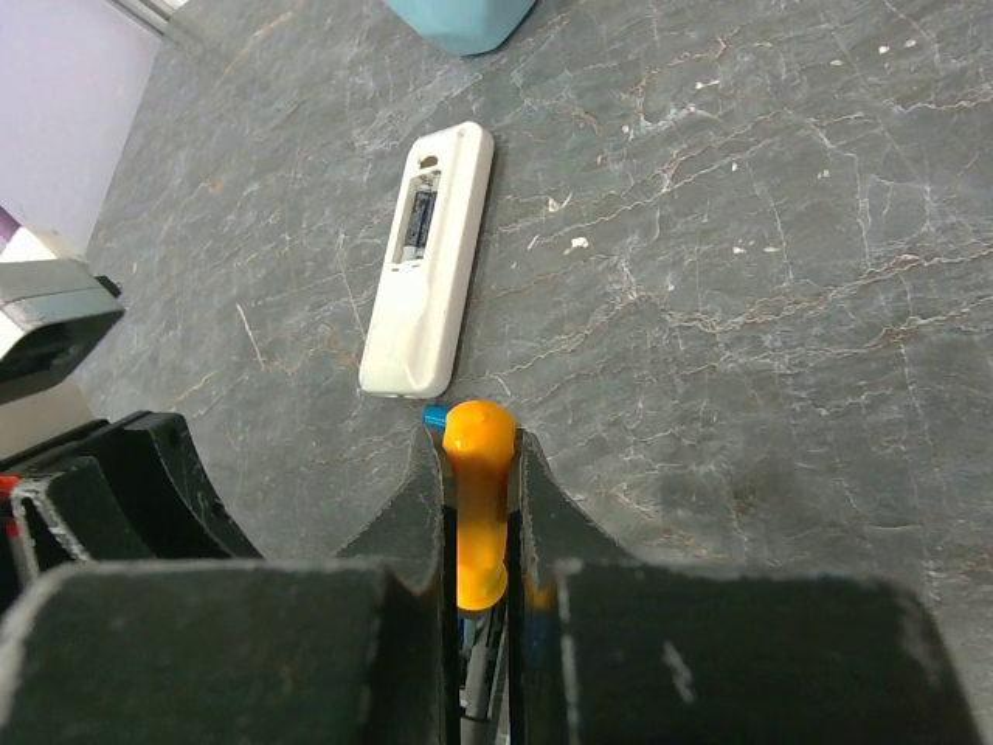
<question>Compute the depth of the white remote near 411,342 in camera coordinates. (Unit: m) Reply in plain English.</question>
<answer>The white remote near 411,342 has a depth from the camera of 0.259 m.</answer>
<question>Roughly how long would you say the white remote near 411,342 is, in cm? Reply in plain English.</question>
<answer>The length of the white remote near 411,342 is about 12.9 cm.</answer>
